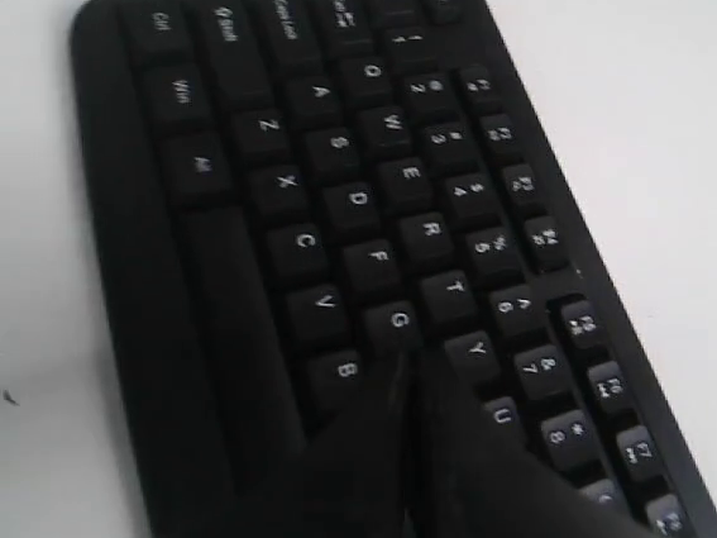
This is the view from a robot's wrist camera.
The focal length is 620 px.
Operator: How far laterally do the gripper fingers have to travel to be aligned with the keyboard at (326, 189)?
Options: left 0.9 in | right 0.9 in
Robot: left 0.9 in
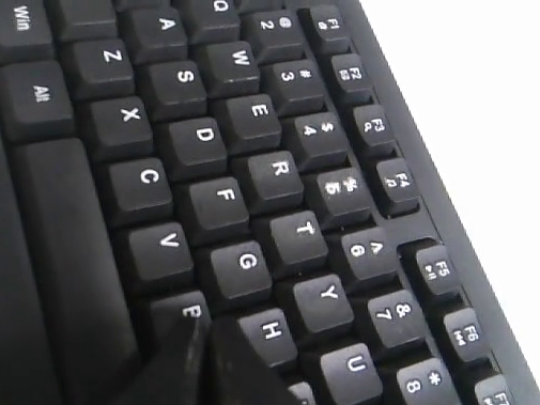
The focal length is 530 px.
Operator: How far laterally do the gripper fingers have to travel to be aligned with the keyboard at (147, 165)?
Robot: left 0.6 in
